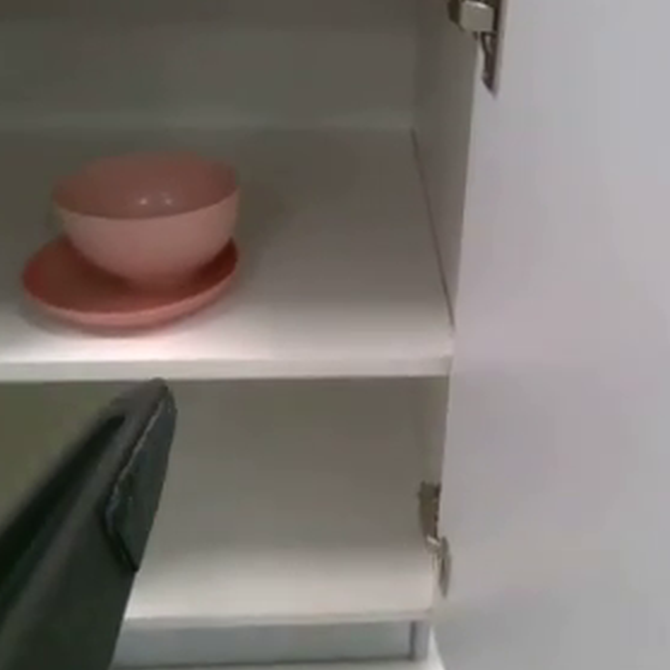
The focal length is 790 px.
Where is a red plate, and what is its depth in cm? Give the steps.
Pixel: (123, 294)
Endpoints: (22, 280), (223, 291)
Size in the image = sqrt((223 - 22)^2 + (291 - 280)^2) = 201 px
True size: about 15.1 cm
Distance from the camera = focal length * true size / size in the image = 790 * 15.1 / 201 = 59.3 cm
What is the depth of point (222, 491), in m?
0.794
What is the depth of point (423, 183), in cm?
71.1
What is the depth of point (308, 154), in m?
0.753
